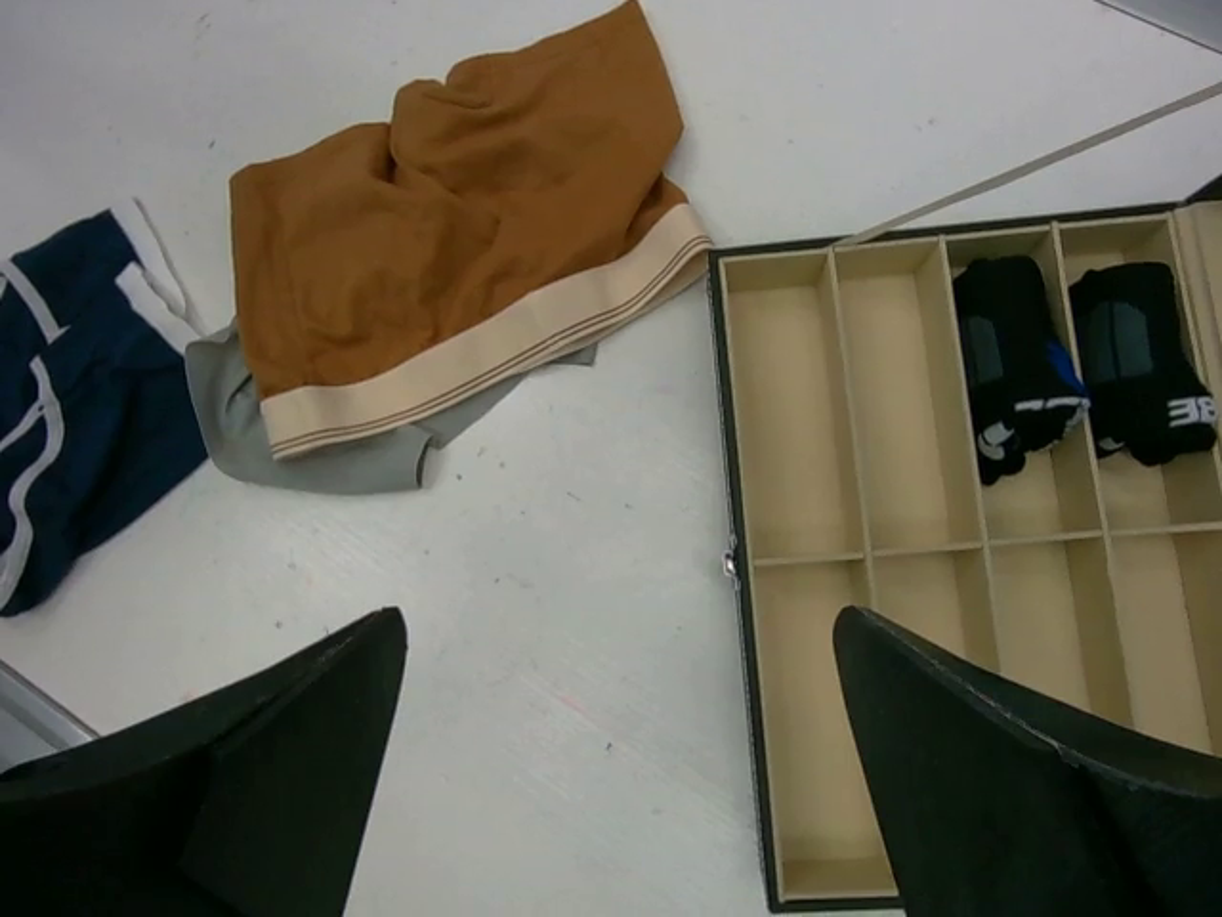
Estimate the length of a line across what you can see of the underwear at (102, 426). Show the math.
True span ≈ 22.2 cm
Opposite edges: (102, 213), (102, 543)
Span in pixels = 543 − 213 = 330 px
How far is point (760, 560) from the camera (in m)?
0.38
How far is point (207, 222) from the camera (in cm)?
49.2
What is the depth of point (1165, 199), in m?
0.44
